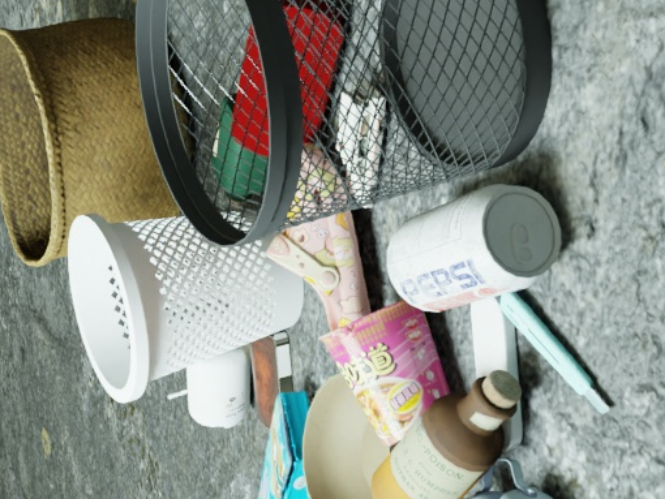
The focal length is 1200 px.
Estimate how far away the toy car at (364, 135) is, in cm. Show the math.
Edges: (367, 82), (355, 200)
Actual size parallel to the image plane ≈ 10.4 cm
Apparent size = √((367 − 355)² + (200 − 82)²) = 119 px
Distance from the camera = focal length × actual size ÷ apparent size = 1200 × 10.4 ÷ 119 = 104.9 cm
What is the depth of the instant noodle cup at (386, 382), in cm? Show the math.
Edges: (334, 329), (399, 440)
Actual size parallel to the image plane ≈ 11.1 cm
Apparent size = √((399 − 334)² + (440 − 329)²) = 129 px
Distance from the camera = focal length × actual size ÷ apparent size = 1200 × 11.1 ÷ 129 = 103.3 cm
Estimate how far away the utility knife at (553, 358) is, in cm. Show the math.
Edges: (503, 294), (607, 412)
Actual size parallel to the image plane ≈ 11.6 cm
Apparent size = √((607 − 503)² + (412 − 294)²) = 157 px
Distance from the camera = focal length × actual size ÷ apparent size = 1200 × 11.6 ÷ 157 = 88.7 cm
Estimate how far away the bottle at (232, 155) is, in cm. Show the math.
Edges: (229, 98), (246, 199)
Actual size parallel to the image plane ≈ 10.6 cm
Apparent size = √((246 − 229)² + (199 − 98)²) = 102 px
Distance from the camera = focal length × actual size ÷ apparent size = 1200 × 10.6 ÷ 102 = 124.7 cm
